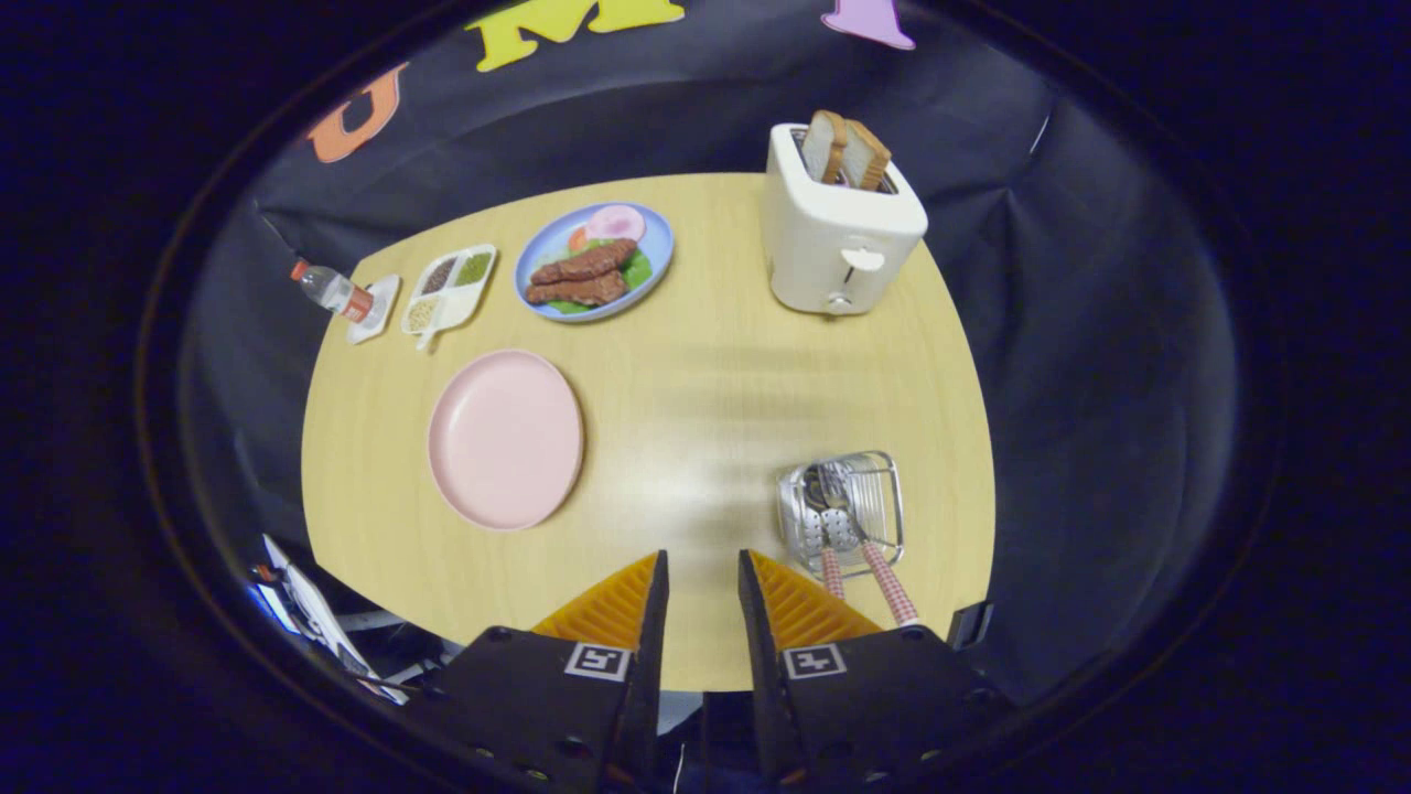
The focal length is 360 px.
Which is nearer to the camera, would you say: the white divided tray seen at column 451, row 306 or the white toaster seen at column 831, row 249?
the white toaster
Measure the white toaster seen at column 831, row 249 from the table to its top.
roughly 17.7 cm
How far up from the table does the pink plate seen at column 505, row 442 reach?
roughly 2.6 cm
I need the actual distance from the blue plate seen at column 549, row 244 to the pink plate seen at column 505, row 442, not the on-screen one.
roughly 31.1 cm
